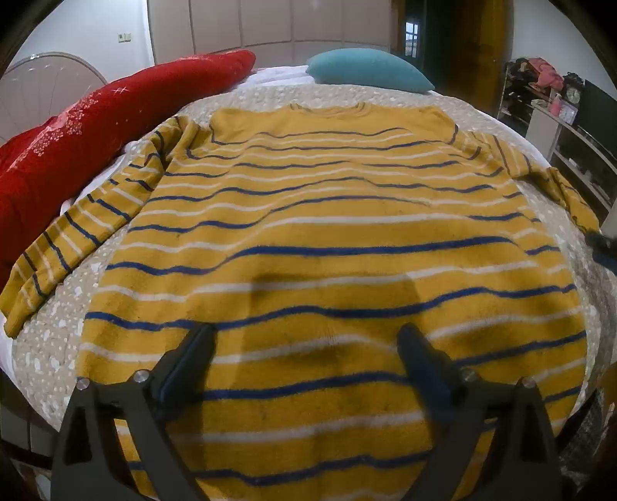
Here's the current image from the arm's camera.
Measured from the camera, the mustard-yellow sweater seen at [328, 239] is 0.136 meters away.
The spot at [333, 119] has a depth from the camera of 0.312 meters.
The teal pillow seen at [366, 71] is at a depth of 0.554 meters.
